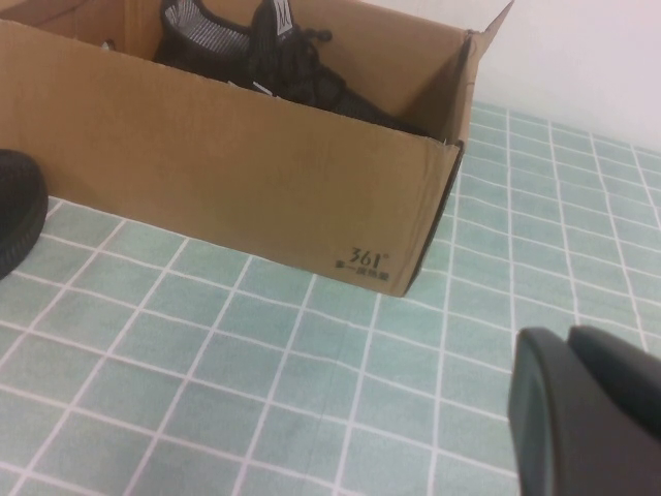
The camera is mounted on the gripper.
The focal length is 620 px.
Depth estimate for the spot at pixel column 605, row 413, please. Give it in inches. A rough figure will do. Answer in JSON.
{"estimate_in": 3}
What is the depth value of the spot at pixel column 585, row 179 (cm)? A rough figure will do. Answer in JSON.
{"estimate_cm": 63}
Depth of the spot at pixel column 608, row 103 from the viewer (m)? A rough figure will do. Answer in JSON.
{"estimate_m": 0.70}
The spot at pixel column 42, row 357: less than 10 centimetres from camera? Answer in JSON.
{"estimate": false}
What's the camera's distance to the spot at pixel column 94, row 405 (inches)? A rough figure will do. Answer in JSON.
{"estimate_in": 13}
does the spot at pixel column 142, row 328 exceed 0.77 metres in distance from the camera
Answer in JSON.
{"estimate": false}
